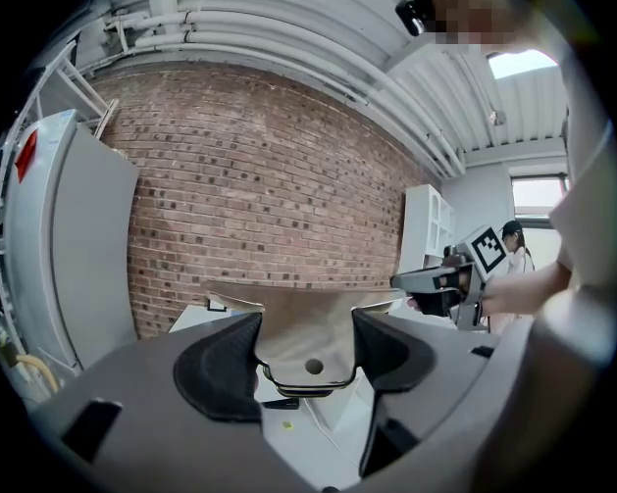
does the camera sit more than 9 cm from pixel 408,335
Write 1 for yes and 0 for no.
0
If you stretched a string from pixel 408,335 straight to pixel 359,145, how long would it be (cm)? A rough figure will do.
146 cm
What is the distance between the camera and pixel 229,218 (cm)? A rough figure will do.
78 cm
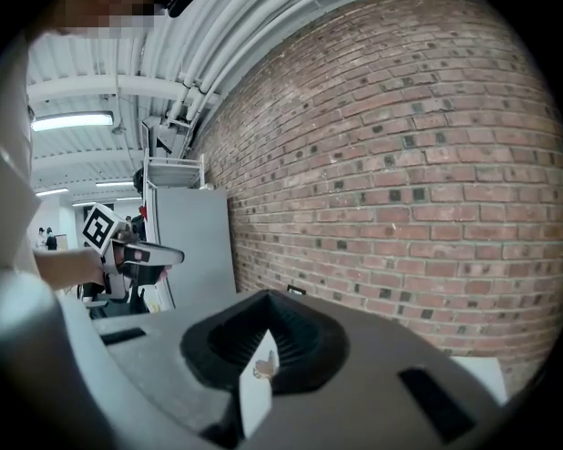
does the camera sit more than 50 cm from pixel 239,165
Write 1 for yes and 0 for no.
1
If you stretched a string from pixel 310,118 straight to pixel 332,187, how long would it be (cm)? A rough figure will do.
34 cm
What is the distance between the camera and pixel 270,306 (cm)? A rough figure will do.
10 cm
